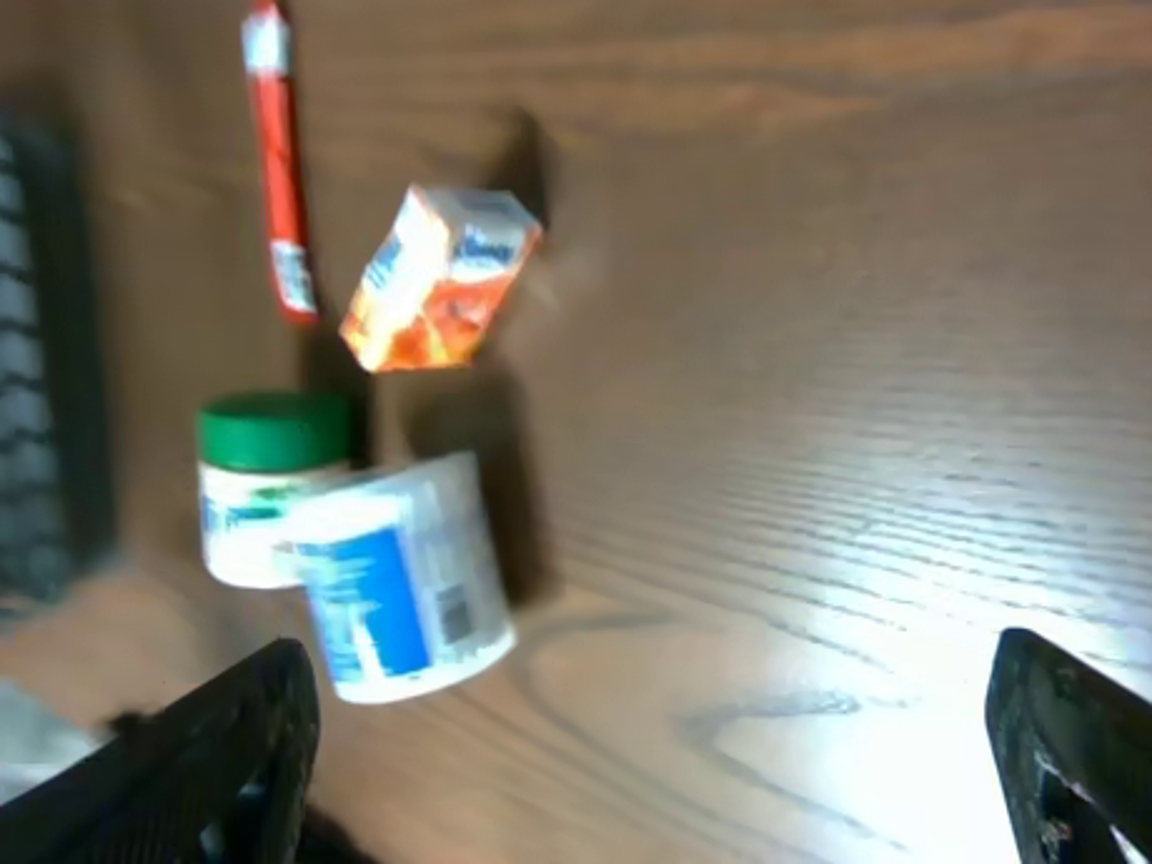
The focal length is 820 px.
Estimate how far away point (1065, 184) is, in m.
0.21
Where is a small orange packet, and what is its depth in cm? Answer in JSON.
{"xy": [464, 236], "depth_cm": 28.4}
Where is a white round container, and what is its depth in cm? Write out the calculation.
Pixel: (391, 554)
Endpoints: (371, 478), (431, 690)
Size in the image = sqrt((431 - 371)**2 + (690 - 478)**2) = 220 px
Actual size ~ 8.4 cm
Distance from the camera = focal length * actual size / size in the image = 820 * 8.4 / 220 = 31.3 cm
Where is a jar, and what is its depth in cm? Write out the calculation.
Pixel: (271, 434)
Endpoints: (274, 394), (274, 587)
Size in the image = 587 - 394 = 193 px
Actual size ~ 9.0 cm
Distance from the camera = focal length * actual size / size in the image = 820 * 9.0 / 193 = 38.2 cm
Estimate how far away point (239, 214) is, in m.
0.44
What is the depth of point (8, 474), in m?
0.53
